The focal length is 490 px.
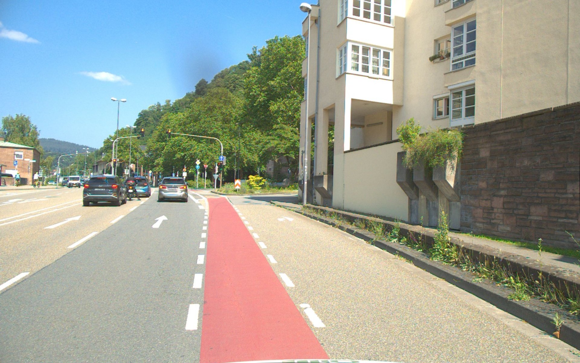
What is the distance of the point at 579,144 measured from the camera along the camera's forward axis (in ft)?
34.1

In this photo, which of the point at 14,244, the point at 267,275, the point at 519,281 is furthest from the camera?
the point at 14,244

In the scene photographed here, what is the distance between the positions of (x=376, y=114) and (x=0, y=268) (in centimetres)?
2414

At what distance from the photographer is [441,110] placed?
24.6m

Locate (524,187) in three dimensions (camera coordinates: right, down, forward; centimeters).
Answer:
(564, 21, 1196)

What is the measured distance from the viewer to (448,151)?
568 inches

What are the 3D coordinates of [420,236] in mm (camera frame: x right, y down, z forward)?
(2658, 1167, 10267)

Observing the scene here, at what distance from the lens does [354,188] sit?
23.0 meters

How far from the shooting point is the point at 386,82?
25.6 m

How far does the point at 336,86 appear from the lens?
25.9 m

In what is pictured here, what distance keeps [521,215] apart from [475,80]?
9685 millimetres

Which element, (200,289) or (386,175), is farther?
(386,175)

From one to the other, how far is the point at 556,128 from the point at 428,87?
45.6 ft

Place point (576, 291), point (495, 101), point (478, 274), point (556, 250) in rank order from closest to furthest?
1. point (576, 291)
2. point (478, 274)
3. point (556, 250)
4. point (495, 101)

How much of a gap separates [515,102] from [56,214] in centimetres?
1895

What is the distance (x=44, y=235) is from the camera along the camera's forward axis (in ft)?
43.4

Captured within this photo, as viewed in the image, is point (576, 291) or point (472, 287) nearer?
point (576, 291)

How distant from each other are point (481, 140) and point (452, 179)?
150 cm

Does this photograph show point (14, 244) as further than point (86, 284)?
Yes

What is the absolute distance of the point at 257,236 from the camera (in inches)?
528

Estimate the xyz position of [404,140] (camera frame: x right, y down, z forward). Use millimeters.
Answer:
(3898, -1287, 17376)

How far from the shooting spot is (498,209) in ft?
42.4

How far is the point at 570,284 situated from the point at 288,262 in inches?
195
